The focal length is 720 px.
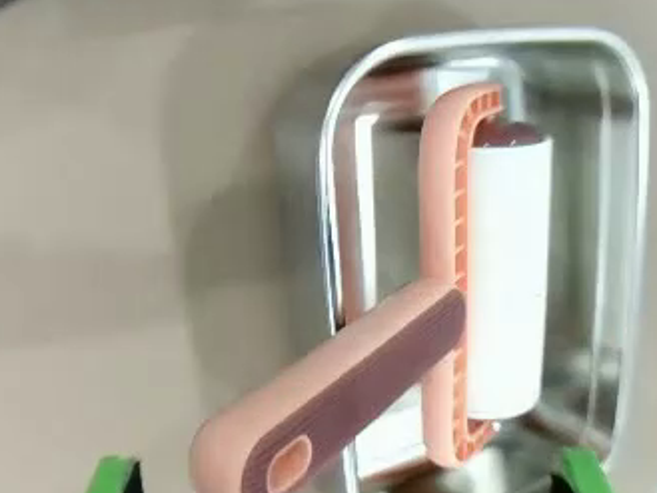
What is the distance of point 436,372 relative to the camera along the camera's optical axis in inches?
9.31

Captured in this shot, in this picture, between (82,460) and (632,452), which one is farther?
(632,452)

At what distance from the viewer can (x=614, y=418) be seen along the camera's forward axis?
0.894 ft

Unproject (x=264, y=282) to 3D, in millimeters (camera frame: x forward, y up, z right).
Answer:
(248, -12, -22)

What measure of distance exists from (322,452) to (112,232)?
10.2 centimetres

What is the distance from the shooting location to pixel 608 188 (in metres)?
0.254

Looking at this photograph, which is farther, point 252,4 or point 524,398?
point 524,398

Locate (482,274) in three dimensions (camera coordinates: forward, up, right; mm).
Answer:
(235, -9, 50)

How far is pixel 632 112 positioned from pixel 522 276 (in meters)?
0.070

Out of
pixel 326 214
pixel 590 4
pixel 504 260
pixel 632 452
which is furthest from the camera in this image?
pixel 632 452

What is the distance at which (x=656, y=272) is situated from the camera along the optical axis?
35.0 cm

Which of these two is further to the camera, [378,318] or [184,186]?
[184,186]

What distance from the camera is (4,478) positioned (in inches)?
8.64

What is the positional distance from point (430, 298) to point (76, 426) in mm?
124

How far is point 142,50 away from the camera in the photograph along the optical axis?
210 mm

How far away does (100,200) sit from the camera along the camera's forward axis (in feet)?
0.707

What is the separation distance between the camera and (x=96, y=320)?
0.734ft

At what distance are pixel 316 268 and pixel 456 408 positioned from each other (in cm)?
7.9

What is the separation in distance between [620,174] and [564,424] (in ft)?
0.371

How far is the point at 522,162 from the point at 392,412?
119 mm

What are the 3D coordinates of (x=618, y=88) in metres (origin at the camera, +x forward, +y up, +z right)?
(0.235, 0.055, 0.100)

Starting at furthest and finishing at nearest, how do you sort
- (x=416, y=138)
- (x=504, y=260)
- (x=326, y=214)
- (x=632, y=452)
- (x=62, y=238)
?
(x=632, y=452) > (x=416, y=138) > (x=504, y=260) > (x=62, y=238) > (x=326, y=214)

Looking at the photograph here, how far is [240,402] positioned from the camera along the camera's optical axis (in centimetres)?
15.1
